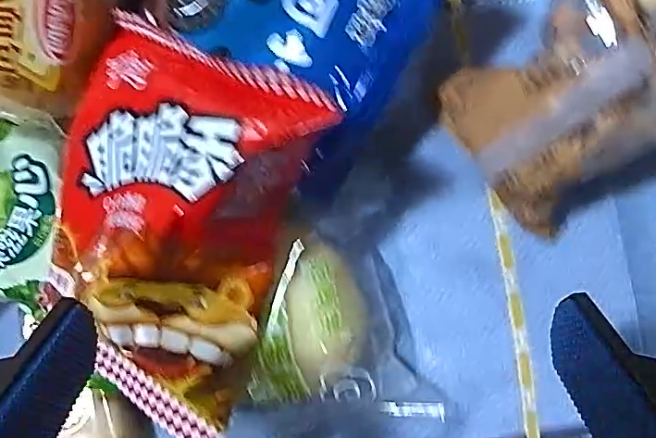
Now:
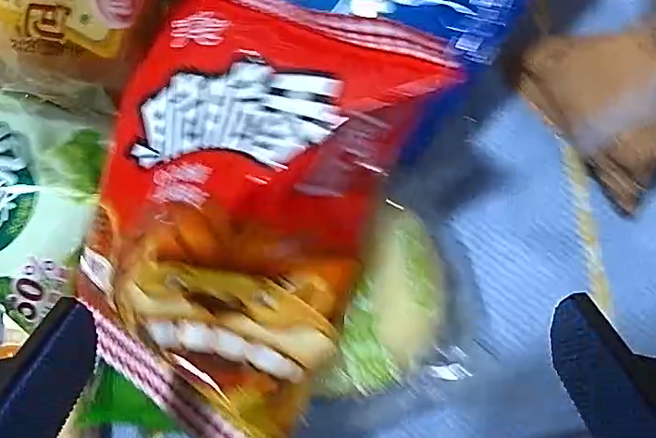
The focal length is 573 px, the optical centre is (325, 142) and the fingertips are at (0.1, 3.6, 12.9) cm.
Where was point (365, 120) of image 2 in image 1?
[266, 158]
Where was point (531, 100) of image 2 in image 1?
[449, 130]
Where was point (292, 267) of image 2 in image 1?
[220, 276]
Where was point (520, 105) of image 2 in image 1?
[440, 134]
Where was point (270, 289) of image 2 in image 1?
[204, 293]
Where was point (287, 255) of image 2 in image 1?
[214, 268]
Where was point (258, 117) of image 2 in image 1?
[180, 154]
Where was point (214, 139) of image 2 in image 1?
[146, 172]
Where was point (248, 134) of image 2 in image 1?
[172, 170]
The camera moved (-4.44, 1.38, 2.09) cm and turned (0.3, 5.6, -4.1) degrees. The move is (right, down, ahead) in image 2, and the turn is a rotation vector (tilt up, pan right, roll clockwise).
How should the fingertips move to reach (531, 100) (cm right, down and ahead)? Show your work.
Same point in image 1: (449, 130)
Lens distortion: small
Without the rotation = (449, 130) rotated by (-0.3, -5.6, 4.1) degrees = (392, 140)
Parallax in x = 392 - 531 = -139 px
Pixels from centre = 392 - 325 = 67 px
Depth = (focal length · move right - pixels from centre · move ahead) / parallax = (573 · (-4.44) - 67 · 2.09) / (-139) = (-2544.12 - 140.03) / (-139) = -2684.15 / (-139) = 19.3 cm
Right of the camera ≈ 7.3 cm
Down from the camera ≈ -1.5 cm
Offset = (right, down, depth) - fingertips = (7.3, -1.5, 19.3) - (0.1, 3.6, 12.9) = (7.2, -5.1, 6.4) cm
Between the fingers? no
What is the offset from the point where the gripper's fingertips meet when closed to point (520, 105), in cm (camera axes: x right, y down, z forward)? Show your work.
Same point in image 1: (440, 134)
Lens distortion: small
Without the rotation = (440, 134) rotated by (-0.3, -5.6, 4.1) degrees = (383, 143)
Parallax in x = 383 - 520 = -137 px
Pixels from centre = 383 - 325 = 58 px
Depth = (focal length · move right - pixels from centre · move ahead) / parallax = (573 · (-4.44) - 58 · 2.09) / (-137) = (-2544.12 - 121.22) / (-137) = -2665.34 / (-137) = 19.5 cm
Right of the camera ≈ 6.9 cm
Down from the camera ≈ -1.3 cm
Offset = (right, down, depth) - fingertips = (6.9, -1.3, 19.5) - (0.1, 3.6, 12.9) = (6.8, -4.9, 6.6) cm
Between the fingers? no
